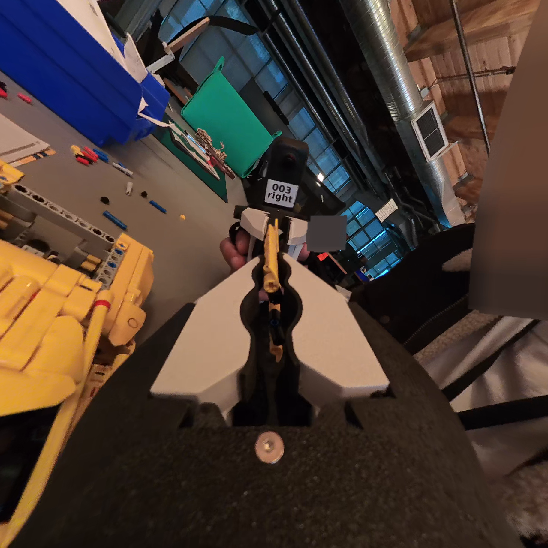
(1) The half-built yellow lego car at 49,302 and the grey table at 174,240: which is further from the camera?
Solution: The grey table.
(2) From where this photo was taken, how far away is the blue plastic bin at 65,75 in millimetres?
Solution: 288 millimetres.
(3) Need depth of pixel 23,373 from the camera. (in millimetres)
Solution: 68 millimetres.
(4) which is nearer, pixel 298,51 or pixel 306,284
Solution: Pixel 306,284.
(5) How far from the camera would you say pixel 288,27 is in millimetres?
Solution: 4611 millimetres.
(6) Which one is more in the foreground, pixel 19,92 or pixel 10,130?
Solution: Pixel 10,130.
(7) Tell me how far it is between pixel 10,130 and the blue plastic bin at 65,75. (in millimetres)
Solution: 114 millimetres.
